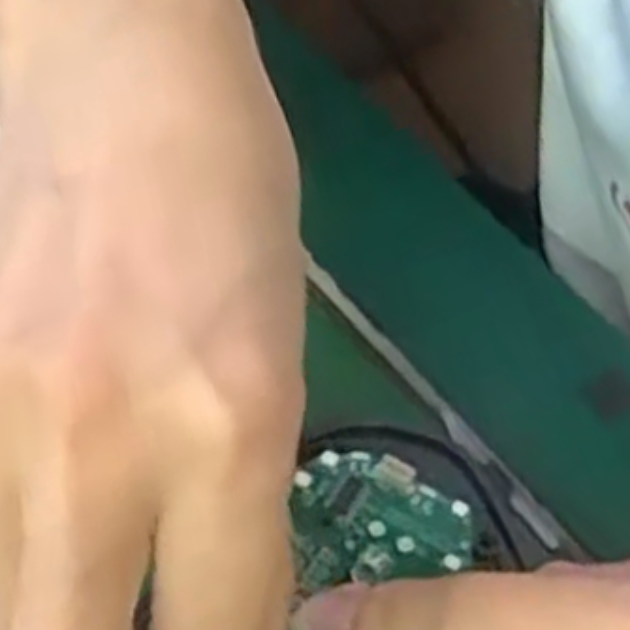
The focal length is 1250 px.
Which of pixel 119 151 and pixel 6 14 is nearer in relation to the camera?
pixel 119 151

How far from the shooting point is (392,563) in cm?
28.0

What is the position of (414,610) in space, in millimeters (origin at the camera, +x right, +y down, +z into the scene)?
(19, 56, 244)

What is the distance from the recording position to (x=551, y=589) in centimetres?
22.8

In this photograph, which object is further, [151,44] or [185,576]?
[151,44]

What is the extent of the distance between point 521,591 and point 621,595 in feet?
0.06

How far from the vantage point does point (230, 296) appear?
7.35 inches

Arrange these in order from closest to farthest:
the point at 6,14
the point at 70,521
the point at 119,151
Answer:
the point at 70,521
the point at 119,151
the point at 6,14

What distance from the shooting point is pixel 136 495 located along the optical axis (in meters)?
0.18

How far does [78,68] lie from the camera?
21.2 centimetres

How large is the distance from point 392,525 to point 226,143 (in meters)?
0.11

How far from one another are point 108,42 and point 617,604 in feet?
0.42

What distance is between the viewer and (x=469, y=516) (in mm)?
288

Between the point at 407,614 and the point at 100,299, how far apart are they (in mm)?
98

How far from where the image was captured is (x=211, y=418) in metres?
0.18

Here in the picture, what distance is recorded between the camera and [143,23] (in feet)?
0.72

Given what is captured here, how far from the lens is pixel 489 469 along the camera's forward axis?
0.31 meters

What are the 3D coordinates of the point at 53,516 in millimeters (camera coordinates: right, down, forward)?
(-37, 28, 175)

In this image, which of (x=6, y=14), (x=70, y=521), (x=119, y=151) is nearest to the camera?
(x=70, y=521)

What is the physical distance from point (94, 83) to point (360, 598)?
116 mm

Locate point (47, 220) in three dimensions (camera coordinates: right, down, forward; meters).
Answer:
(-0.042, -0.015, 0.195)
